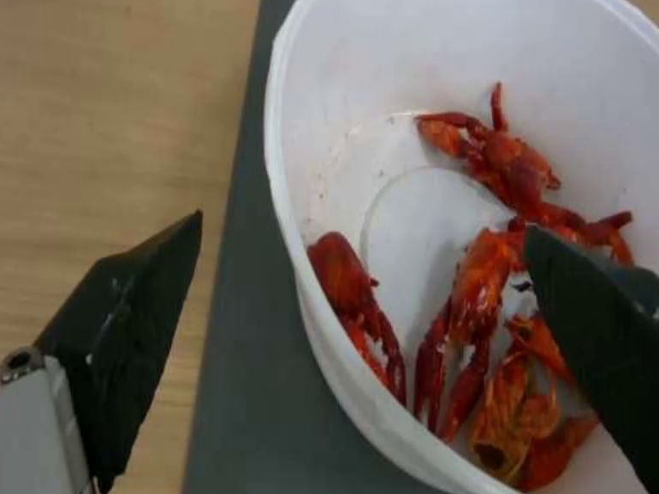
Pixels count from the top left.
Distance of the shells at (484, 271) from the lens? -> 23 centimetres
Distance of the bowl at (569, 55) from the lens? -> 26 centimetres
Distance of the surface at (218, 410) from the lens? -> 22 centimetres
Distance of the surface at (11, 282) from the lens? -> 23 centimetres
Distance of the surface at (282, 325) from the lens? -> 25 centimetres
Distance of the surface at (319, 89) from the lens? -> 25 centimetres
